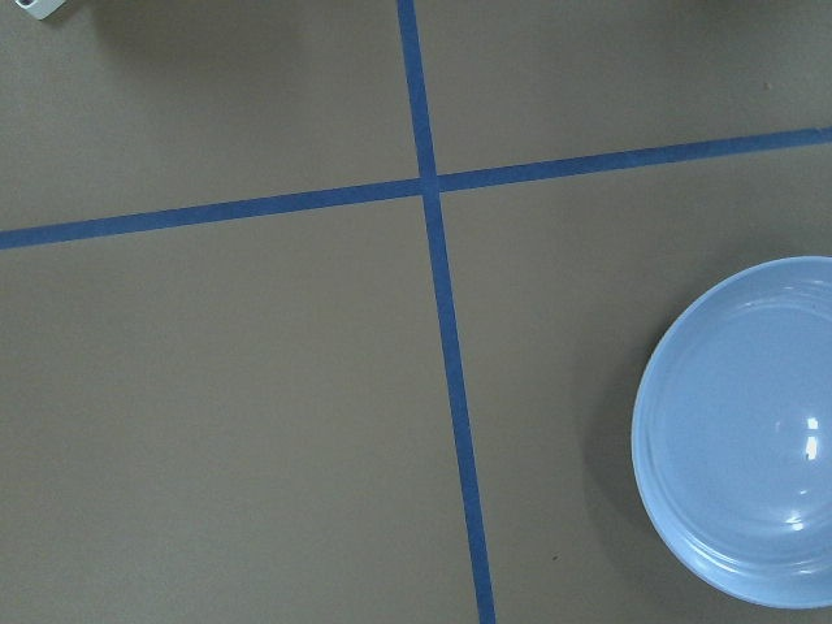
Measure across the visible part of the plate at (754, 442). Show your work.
True size ≈ 18.2 cm
Opposite edges: (731, 277), (731, 596)
Size in the image = 596 - 277 = 319 px
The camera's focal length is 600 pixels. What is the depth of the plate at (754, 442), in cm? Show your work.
Depth = focal length · true size / size in the image = 600 · 18.2 / 319 = 34.2 cm
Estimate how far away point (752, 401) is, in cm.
36.0
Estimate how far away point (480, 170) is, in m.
0.349
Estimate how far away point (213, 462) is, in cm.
34.9
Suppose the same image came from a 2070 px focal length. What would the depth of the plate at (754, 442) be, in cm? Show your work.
Depth = focal length · true size / size in the image = 2070 · 18.2 / 319 = 118.1 cm
